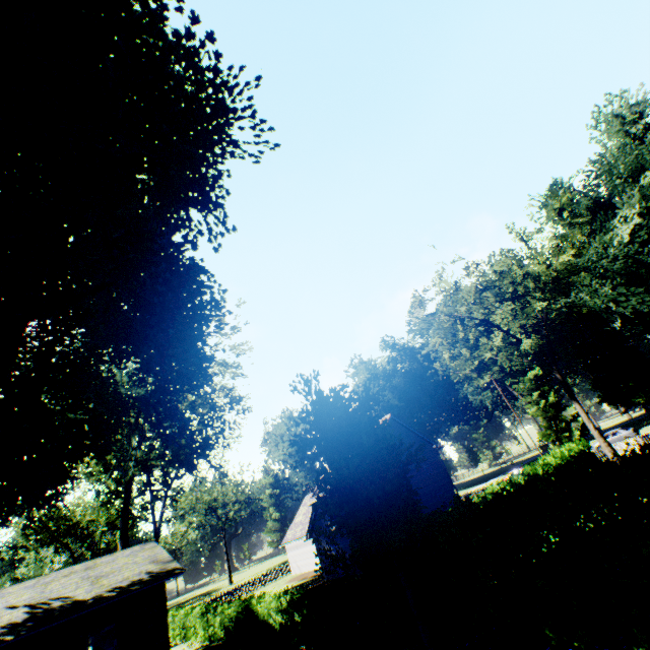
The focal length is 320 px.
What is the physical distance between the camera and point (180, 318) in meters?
12.1

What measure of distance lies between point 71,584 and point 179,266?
53.6 feet

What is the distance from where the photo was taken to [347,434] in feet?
37.6

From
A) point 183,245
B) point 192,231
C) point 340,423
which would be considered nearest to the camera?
point 192,231

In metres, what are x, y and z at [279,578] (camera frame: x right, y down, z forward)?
(-5.76, 32.31, 41.44)

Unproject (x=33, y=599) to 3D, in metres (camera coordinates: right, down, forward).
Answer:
(-13.17, 12.39, 14.66)

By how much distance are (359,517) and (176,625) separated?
3080 cm

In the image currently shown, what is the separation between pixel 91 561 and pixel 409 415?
6597 cm

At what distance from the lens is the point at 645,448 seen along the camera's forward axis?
7504 millimetres

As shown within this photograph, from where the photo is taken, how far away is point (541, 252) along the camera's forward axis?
2748 cm

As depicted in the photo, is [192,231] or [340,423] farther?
[340,423]

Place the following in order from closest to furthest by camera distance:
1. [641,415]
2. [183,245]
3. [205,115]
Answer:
[205,115]
[183,245]
[641,415]

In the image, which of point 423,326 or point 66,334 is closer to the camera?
point 66,334

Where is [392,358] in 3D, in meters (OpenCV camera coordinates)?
(16.07, 7.85, 77.31)

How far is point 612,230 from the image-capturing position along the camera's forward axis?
4809cm

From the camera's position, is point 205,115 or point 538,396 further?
point 538,396

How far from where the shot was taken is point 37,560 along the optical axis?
6162cm

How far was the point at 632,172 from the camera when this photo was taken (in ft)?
143

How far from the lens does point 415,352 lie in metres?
74.6

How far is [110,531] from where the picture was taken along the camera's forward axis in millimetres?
68375

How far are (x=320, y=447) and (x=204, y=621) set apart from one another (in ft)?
74.1

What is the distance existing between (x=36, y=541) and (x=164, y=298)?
51286mm

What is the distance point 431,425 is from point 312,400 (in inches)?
2545
